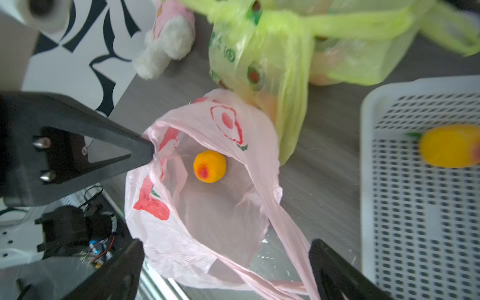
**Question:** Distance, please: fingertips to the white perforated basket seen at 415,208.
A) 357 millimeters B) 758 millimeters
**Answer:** A

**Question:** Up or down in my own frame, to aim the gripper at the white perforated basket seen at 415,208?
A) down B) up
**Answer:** A

